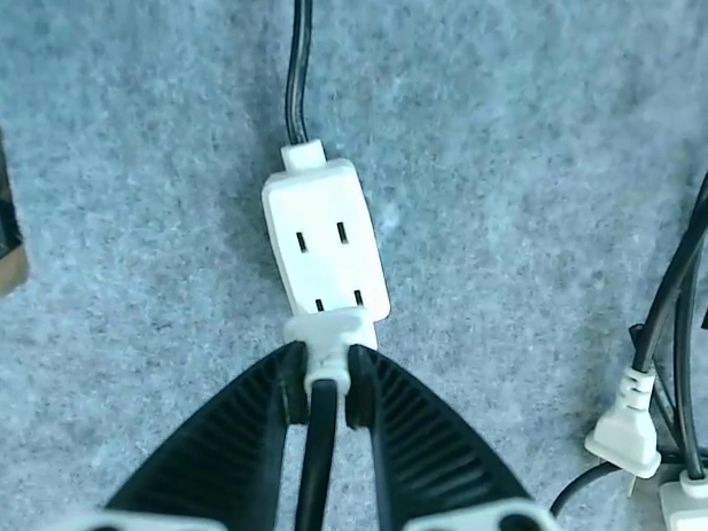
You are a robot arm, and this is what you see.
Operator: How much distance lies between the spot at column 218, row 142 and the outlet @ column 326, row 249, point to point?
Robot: 4.6 cm
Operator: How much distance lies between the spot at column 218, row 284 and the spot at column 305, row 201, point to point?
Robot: 4.6 cm
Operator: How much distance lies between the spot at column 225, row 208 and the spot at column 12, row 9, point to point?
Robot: 7.6 cm
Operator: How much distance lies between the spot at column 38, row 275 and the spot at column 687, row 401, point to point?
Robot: 22.6 cm
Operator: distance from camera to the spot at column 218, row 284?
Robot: 16.8 cm
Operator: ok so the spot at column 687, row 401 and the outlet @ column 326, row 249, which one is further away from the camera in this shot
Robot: the spot at column 687, row 401
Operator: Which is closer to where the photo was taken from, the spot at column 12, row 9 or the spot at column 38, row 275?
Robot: the spot at column 12, row 9
